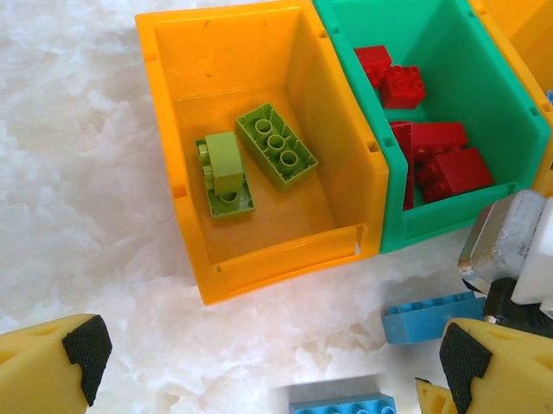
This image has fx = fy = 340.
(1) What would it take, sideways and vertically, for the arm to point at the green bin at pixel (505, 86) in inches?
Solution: Right: 6.3 inches / up: 1.8 inches
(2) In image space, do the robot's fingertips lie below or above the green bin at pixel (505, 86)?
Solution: Below
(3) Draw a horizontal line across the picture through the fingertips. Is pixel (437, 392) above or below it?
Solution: Below
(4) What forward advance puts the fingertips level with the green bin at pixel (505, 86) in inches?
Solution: About 7.0 inches
